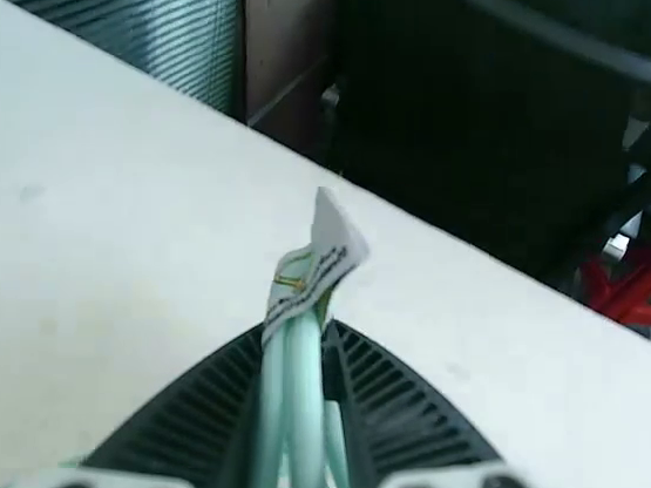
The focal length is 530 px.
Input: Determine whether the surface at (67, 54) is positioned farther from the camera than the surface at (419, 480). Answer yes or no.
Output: yes
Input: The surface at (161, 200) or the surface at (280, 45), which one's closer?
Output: the surface at (161, 200)
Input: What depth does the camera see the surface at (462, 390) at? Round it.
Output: roughly 40 cm
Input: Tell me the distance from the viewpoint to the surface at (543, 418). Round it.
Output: roughly 40 cm
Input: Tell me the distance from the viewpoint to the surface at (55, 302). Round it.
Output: roughly 37 cm
